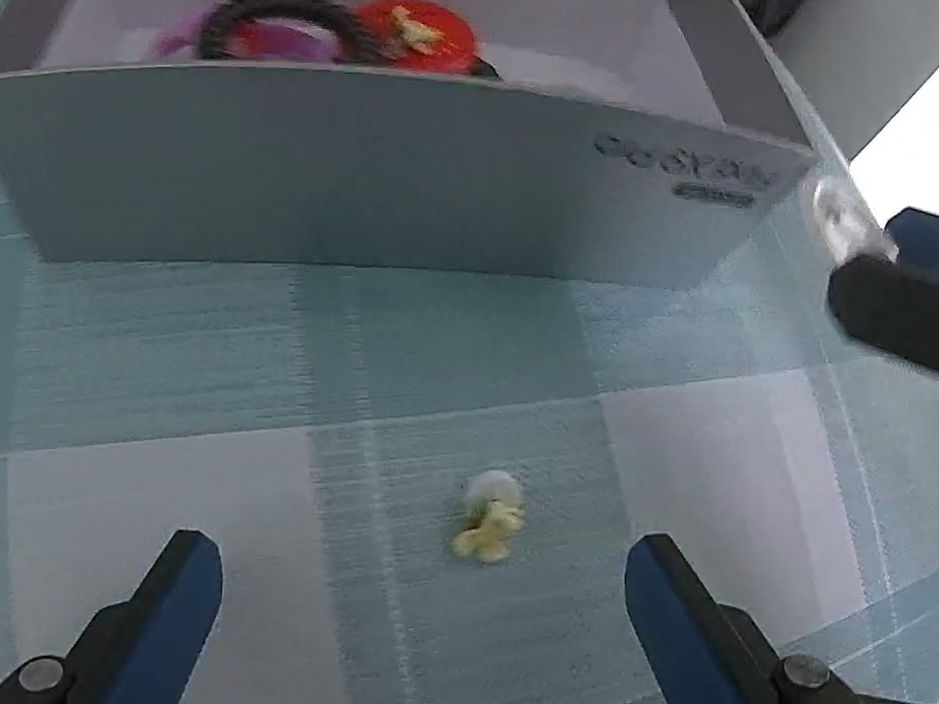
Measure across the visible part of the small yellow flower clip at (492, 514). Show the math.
Physical size ≈ 2.0 cm
Opposite edges: (480, 561), (504, 471)
Size in pixels = √((504 − 480)² + (561 − 471)²) = 93 px
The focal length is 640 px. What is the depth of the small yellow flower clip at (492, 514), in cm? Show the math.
Depth = focal length × physical size / size in pixels = 640 × 2.0 / 93 = 13.8 cm
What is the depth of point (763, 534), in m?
0.147
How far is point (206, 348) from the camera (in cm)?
14.0
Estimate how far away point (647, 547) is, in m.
0.102
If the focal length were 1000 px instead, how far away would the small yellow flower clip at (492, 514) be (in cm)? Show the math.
Depth = focal length × physical size / size in pixels = 1000 × 2.0 / 93 = 21.5 cm
